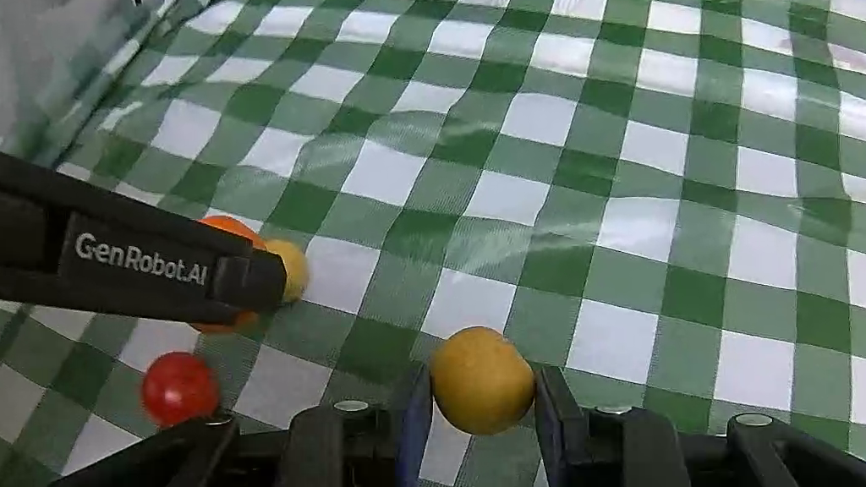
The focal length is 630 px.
What's the distance from my viewpoint to the matte yellow round fruit at 482,380 in inches? No need to be exact. Answer: 5
If I'm looking through this camera, how far away is the tomato at 177,383 in inches? No need to be exact. Answer: 8
How distant is the tomato at 177,383 from the matte yellow round fruit at 482,380 in inches? No need to be exact. Answer: 5
